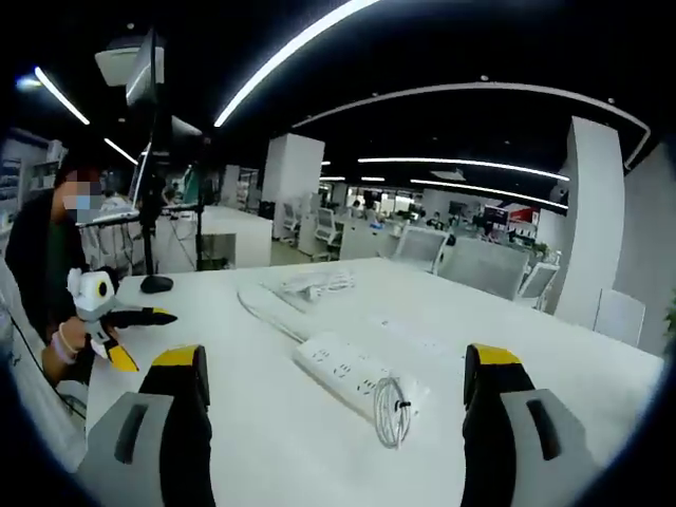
A straight line from the power strip @ [353, 372] to the surface at [476, 266] would be 38.2 inches long.
From the viewpoint of this photo, the power strip @ [353, 372] is 11.4 inches away.
Relative to the camera, the surface at [431, 354] sits at a depth of 15.4 inches.
The range from the camera to the surface at [246, 375] is 11.0 inches.
The range from the camera to the surface at [250, 259] is 86.2 inches.
The camera sees the surface at [380, 350] at a depth of 15.6 inches.
